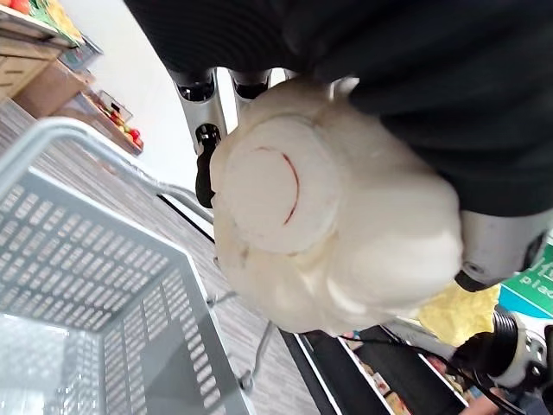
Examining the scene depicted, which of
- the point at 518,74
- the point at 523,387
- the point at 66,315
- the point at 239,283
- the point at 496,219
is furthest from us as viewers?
the point at 66,315

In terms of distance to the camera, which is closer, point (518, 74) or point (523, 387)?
point (518, 74)

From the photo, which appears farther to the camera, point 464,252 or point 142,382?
point 142,382

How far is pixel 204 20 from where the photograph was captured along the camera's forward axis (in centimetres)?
6.8

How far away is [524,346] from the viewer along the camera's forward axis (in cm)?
25.7

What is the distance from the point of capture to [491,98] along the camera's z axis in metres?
0.05

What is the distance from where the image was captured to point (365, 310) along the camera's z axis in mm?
76

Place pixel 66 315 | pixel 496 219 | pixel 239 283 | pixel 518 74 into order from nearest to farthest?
pixel 518 74
pixel 496 219
pixel 239 283
pixel 66 315

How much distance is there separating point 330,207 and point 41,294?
391 mm

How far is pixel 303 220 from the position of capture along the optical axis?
74 millimetres

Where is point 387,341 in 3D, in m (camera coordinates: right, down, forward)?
(0.132, 0.161, 0.333)

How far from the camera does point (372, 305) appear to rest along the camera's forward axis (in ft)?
0.24

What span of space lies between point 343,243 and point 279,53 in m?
0.06

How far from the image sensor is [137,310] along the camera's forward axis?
1.212ft

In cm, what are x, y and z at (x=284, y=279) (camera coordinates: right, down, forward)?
(0.0, 2.0, 8.0)

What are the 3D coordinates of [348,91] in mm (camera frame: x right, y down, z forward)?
(17, -32, 69)

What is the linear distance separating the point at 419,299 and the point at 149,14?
0.10m

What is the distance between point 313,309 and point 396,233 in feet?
0.11

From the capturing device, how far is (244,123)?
0.08 metres

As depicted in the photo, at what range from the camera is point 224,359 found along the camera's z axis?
10.90 inches

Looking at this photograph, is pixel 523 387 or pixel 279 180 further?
pixel 523 387

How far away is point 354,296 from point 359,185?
0.03 meters

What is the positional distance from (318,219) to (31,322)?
0.42 m
